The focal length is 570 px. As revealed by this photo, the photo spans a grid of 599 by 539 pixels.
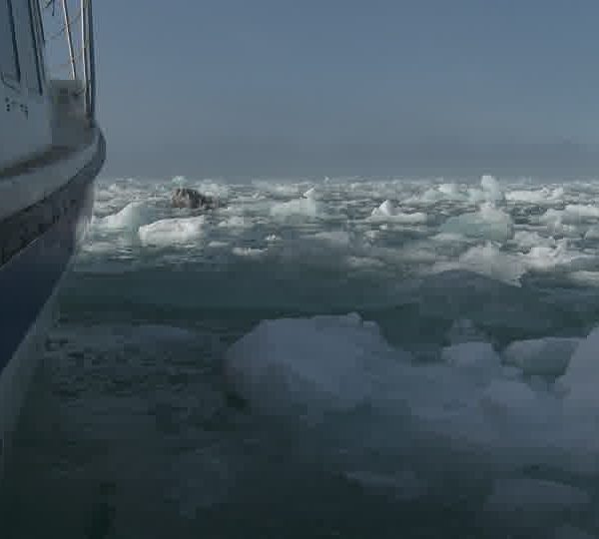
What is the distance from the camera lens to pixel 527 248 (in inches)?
480

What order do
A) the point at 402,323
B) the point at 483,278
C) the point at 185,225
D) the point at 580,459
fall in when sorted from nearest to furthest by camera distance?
1. the point at 580,459
2. the point at 402,323
3. the point at 483,278
4. the point at 185,225

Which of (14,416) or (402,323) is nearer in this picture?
(14,416)

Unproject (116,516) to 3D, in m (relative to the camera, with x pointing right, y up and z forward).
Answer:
(-0.92, -1.25, 2.85)

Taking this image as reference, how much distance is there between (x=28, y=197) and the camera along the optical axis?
2363 mm

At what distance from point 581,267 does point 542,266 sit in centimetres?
65

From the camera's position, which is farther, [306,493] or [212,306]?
[212,306]

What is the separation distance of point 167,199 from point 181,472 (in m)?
24.6

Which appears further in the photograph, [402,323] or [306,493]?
[402,323]

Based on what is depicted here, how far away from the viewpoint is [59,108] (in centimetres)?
723

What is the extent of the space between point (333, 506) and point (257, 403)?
4.07 ft

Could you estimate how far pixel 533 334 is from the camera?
19.7 ft

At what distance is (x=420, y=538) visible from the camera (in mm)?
2762

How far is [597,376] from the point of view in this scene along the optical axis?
393 centimetres

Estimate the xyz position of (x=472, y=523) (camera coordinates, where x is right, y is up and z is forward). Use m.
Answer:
(0.88, -1.29, 2.86)

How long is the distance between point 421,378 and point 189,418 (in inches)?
68.7

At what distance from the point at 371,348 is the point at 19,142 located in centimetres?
307

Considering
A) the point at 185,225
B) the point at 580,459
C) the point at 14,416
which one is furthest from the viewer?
the point at 185,225

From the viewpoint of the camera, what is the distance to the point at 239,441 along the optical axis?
3.61 meters

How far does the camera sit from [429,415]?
3756 millimetres

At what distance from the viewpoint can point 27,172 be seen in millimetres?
2641

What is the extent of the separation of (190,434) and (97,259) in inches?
280

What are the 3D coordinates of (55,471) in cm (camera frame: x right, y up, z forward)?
(-138, -115, 321)
